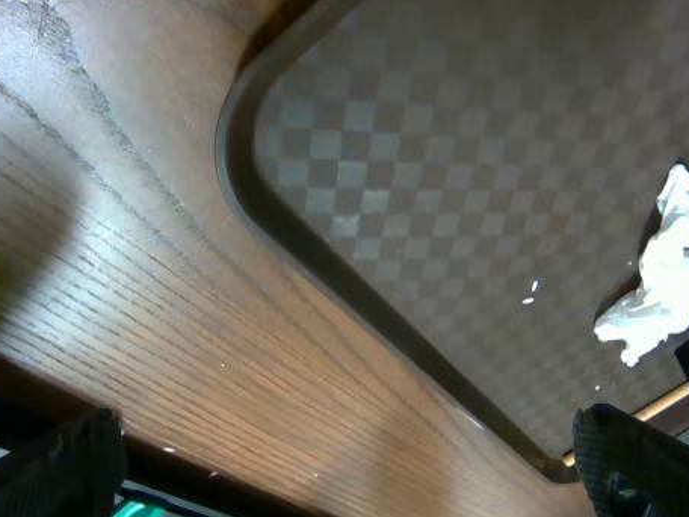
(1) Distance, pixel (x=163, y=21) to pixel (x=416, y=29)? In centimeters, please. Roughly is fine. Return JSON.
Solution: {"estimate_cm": 9}
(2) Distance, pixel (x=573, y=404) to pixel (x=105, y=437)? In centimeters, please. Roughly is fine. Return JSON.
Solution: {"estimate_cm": 34}
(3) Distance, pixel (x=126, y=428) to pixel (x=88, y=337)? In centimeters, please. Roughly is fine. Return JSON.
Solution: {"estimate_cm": 7}
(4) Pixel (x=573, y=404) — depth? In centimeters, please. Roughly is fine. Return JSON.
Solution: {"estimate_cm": 35}
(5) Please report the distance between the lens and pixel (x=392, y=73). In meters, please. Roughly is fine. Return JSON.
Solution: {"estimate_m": 0.19}
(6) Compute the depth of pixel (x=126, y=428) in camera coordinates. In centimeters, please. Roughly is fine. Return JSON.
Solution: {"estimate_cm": 26}
